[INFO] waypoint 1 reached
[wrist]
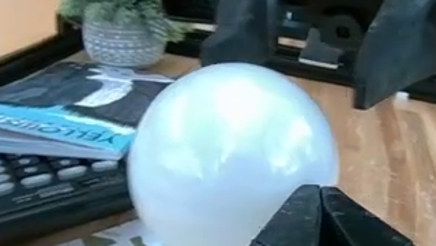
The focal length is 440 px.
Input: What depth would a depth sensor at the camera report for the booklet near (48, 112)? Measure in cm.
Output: The camera is 36.5 cm from the booklet near (48, 112).
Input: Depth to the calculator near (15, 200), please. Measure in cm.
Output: Roughly 26.7 cm.
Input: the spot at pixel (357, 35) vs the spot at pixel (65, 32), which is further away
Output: I'd go with the spot at pixel (65, 32).
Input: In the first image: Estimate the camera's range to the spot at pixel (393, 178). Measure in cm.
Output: About 37.2 cm from the camera.
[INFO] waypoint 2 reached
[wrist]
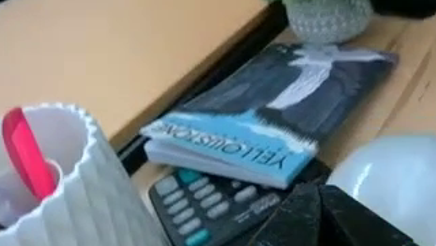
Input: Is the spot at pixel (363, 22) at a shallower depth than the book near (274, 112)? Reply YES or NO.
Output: NO.
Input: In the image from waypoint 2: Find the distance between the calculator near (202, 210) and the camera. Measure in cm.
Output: The camera is 31.2 cm from the calculator near (202, 210).
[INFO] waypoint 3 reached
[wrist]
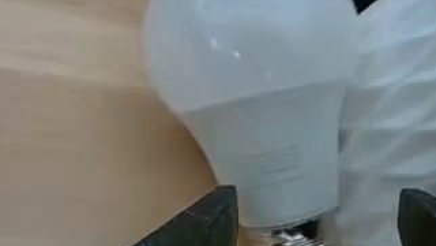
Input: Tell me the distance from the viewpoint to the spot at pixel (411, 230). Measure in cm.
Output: That's 8.7 cm.
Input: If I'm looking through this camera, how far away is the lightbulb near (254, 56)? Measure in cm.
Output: It's roughly 10.4 cm from the lens.
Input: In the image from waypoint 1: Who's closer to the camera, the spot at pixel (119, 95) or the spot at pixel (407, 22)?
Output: Should be the spot at pixel (407, 22).
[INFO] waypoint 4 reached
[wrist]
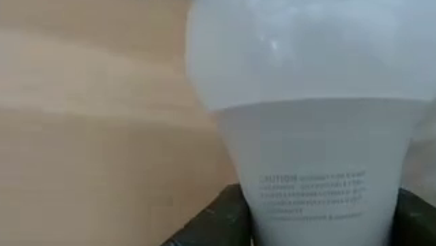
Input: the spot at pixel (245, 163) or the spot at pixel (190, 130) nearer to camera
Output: The spot at pixel (245, 163) is closer.
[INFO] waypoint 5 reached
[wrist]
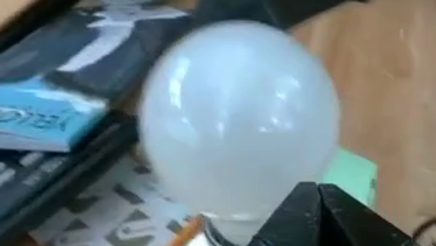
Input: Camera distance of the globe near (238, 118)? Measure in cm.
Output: 12.5 cm from the camera.
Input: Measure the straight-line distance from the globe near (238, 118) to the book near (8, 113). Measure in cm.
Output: Just about 22.8 cm.
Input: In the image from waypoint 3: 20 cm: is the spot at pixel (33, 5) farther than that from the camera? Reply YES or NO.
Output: NO.
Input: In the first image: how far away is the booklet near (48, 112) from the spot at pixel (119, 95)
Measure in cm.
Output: That's roughly 8.1 cm.
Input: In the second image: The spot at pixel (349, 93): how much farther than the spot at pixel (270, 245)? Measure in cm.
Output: 30.6 cm, approximately.
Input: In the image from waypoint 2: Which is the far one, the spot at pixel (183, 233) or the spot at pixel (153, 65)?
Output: That's the spot at pixel (153, 65).
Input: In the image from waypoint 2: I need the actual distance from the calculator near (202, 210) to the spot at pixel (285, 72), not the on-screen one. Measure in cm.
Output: Best guess: 19.0 cm.
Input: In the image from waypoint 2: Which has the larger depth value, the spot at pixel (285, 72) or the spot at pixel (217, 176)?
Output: The farther one is the spot at pixel (285, 72).
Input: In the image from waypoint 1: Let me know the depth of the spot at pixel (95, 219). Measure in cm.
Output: 28.3 cm.
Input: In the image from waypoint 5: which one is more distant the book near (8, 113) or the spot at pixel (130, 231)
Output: The book near (8, 113) is the more distant one.
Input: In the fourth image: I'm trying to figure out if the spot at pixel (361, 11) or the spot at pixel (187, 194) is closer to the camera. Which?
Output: The spot at pixel (361, 11) is nearer the lens.
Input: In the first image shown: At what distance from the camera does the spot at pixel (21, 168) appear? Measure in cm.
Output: Roughly 29.8 cm.
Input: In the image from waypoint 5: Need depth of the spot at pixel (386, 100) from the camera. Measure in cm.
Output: That's 31.1 cm.
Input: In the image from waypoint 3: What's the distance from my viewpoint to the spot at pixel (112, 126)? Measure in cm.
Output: It's roughly 12.4 cm from the lens.
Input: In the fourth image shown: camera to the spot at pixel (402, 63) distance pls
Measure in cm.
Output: Estimated at 7.7 cm.
